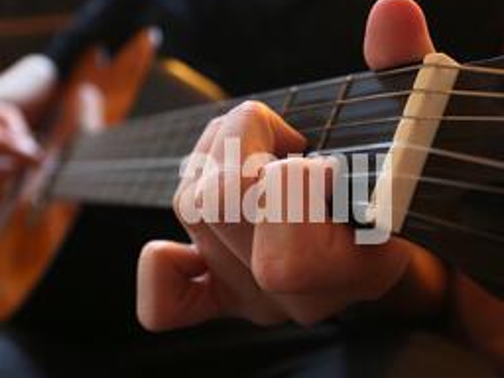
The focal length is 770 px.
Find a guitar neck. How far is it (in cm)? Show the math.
Pixel: (174, 138)
Edges: (52, 182), (410, 87)
Apparent size = √((410 − 52)² + (182 − 87)²) = 370 px
Actual size ≈ 27.2 cm
Depth = focal length × actual size ÷ apparent size = 770 × 27.2 ÷ 370 = 56.6 cm
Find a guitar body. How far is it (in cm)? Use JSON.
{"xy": [77, 113], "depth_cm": 89.1}
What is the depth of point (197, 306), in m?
0.441
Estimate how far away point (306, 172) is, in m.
0.355
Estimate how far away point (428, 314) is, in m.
0.620
